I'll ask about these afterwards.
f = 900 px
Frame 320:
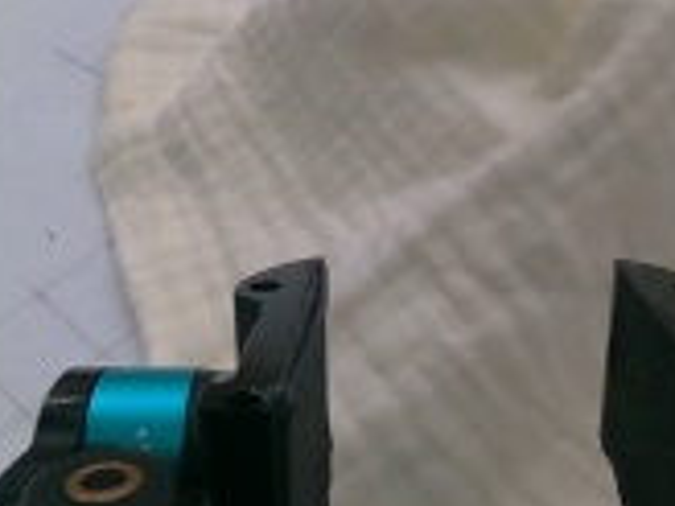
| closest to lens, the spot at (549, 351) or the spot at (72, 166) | the spot at (549, 351) |
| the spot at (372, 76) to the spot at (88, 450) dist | 17 centimetres |
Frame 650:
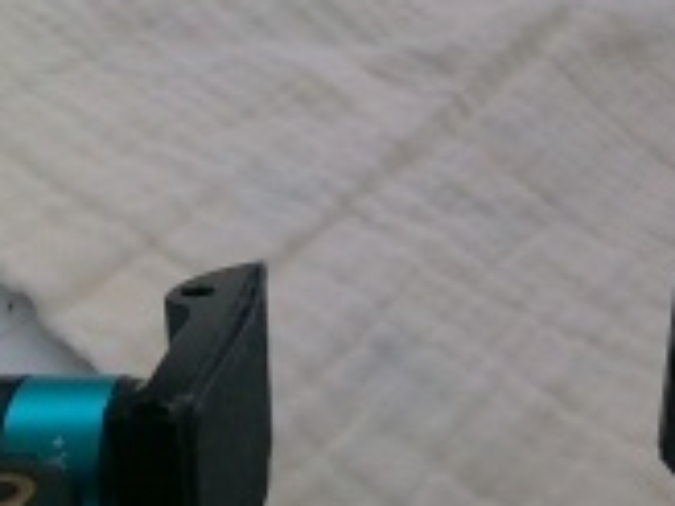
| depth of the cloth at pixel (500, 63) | 24 centimetres |
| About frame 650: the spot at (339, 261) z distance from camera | 18 centimetres |
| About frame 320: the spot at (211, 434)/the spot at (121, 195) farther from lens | the spot at (121, 195) |
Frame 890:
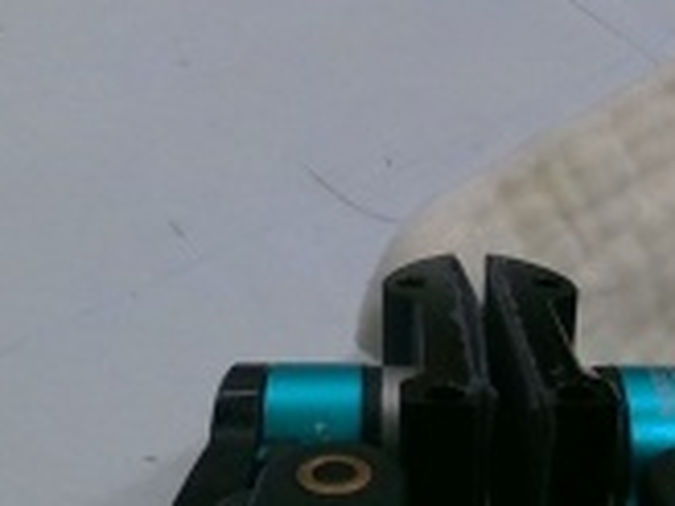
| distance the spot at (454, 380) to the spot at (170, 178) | 17 centimetres |
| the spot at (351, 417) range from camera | 8 centimetres |
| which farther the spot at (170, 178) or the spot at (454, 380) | the spot at (170, 178) |
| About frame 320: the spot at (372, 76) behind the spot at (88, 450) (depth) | 16 centimetres |
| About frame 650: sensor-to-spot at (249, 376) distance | 9 centimetres |
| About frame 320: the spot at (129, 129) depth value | 24 centimetres |
